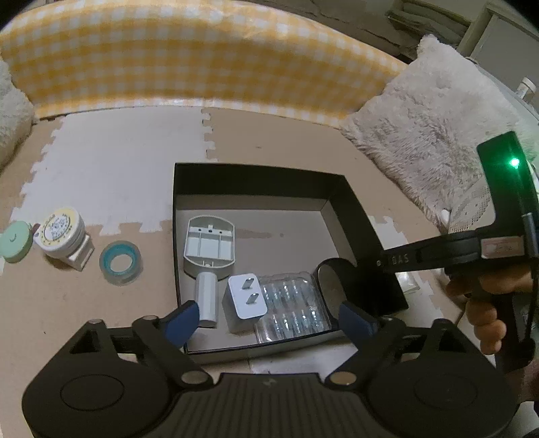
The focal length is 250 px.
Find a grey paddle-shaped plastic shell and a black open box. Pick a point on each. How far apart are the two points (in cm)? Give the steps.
Grey paddle-shaped plastic shell: at (209, 247), depth ~ 23.7 cm
Black open box: at (259, 173), depth ~ 25.9 cm
Offset across the image ~ 9.1 cm
Depth offset = 25.9 - 23.7 = 2.2 cm
Straight-line distance = sqrt(offset across the image**2 + depth offset**2) = sqrt(9.1**2 + 2.2**2) = 9.4 cm
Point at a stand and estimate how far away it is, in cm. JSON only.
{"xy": [62, 232], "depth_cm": 17.2}
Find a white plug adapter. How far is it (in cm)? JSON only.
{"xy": [247, 298], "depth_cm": 18.9}
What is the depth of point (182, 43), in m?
0.284
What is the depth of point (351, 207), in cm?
27.8
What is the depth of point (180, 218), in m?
0.265
